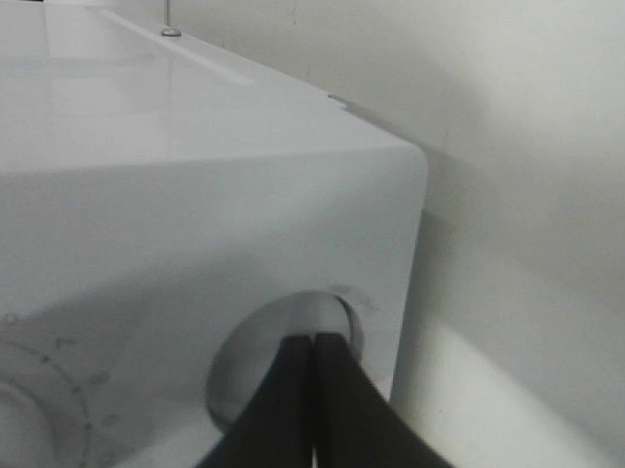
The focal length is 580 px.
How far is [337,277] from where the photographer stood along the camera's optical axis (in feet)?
0.368

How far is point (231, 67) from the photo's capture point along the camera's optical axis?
0.172 m

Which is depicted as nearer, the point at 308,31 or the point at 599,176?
the point at 599,176

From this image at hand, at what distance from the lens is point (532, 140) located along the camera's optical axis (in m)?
0.116

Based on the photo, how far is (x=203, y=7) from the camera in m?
0.260

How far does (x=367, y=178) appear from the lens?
0.107 meters

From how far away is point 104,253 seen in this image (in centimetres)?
8.7

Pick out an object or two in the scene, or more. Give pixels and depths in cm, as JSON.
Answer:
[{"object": "round button", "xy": [249, 361], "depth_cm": 11.0}]

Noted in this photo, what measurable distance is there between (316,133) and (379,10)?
6.0cm

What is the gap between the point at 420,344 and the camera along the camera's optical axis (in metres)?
0.153

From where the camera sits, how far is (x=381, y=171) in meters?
0.107

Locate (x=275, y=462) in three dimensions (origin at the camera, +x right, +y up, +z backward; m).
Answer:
(-0.005, -0.029, -0.074)

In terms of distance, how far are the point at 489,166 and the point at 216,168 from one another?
6.4 centimetres

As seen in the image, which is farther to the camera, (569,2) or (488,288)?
(488,288)

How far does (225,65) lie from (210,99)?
0.051m

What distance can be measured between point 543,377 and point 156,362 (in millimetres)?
77

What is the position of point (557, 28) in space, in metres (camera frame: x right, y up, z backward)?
(0.045, 0.038, -0.108)
